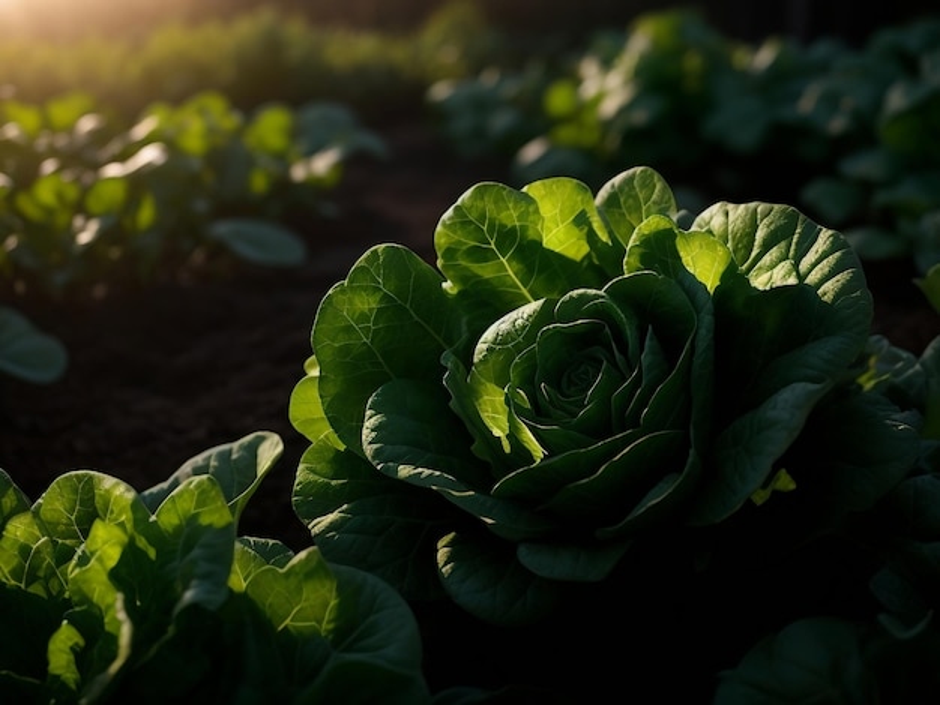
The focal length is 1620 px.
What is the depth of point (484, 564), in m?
0.755
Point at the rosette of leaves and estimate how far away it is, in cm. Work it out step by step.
Pixel: (569, 387)
Edges: (299, 473), (867, 293)
Size in pixels = sqrt((867 - 299)^2 + (473 - 293)^2) = 596 px
True size: about 28.0 cm
Distance = focal length * true size / size in pixels = 1620 * 28.0 / 596 = 76.1 cm
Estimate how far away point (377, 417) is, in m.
0.766
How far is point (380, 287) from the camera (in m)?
0.797
